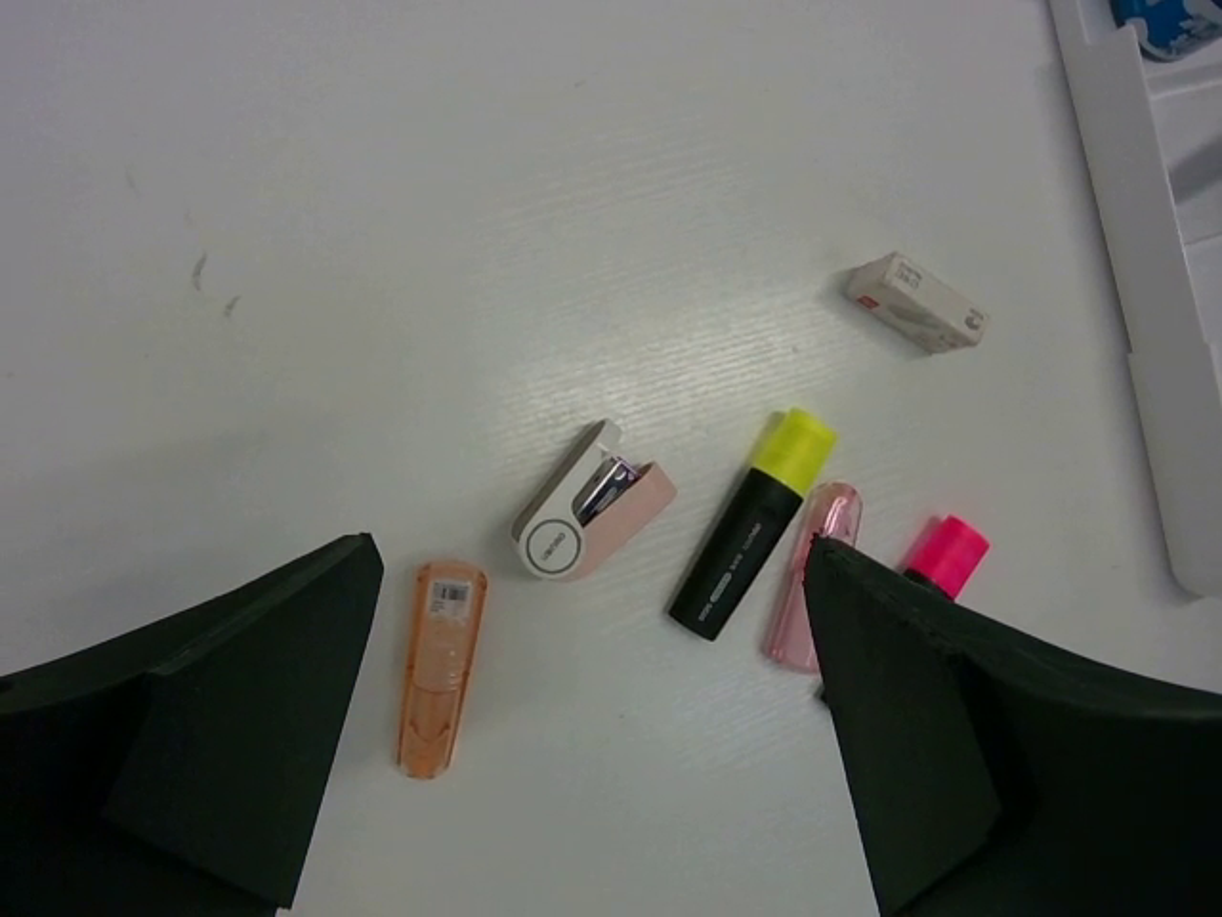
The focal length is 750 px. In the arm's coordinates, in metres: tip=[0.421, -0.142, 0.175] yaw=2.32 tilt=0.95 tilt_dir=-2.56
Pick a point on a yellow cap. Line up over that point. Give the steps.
Yellow cap: pixel (795, 449)
Going straight down, the gripper lands at: (513, 531)
Offset right in the picture ≈ 0.119 m
Offset up in the picture ≈ 0.033 m
Picture right, in the arm's axes = (cos(yaw), sin(yaw)) = (cos(2.32), sin(2.32)) = (-0.681, 0.732)
Picture up, in the arm's axes = (-sin(yaw), cos(yaw)) = (-0.732, -0.681)
Move = offset right × picture right + offset up × picture up = 0.119 × (-0.681, 0.732) + 0.033 × (-0.732, -0.681) = (-0.105, 0.065) m
Goal = tip + move = (0.421, -0.142) + (-0.105, 0.065) = (0.316, -0.077) m
Distance to move = √((-0.105)² + 0.065²) = 0.123 m
Lined up to begin with (within 0.02 m)? 0.123 ≥ 0.02, so no
